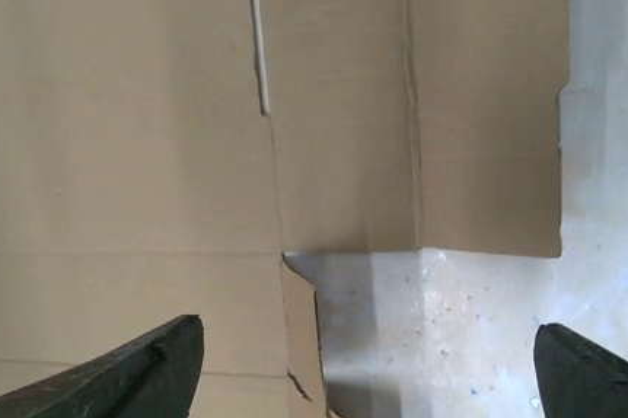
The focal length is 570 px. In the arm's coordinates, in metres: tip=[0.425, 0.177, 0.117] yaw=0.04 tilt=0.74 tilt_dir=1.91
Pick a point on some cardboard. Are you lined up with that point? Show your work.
Cardboard: at (115, 179)
Spot straight below the gripper: (425, 270)
Error right in the picture ≈ -0.150 m
Error up in the picture ≈ 0.036 m
Picture right, in the arm's axes = (cos(yaw), sin(yaw)) = (cos(0.04), sin(0.04)) = (0.999, 0.040)
Picture up, in the arm's axes = (-sin(yaw), cos(yaw)) = (-0.040, 0.999)
Move = error right · picture right + error up · picture up = -0.150 · (0.999, 0.040) + 0.036 · (-0.040, 0.999) = (-0.151, 0.030) m
New position = tip + move = (0.425, 0.177) + (-0.151, 0.030) = (0.274, 0.207) m
Length of the move = √((-0.151)² + 0.030²) = 0.154 m
Lined up (within 0.02 m)? 0.154 ≥ 0.02, so no
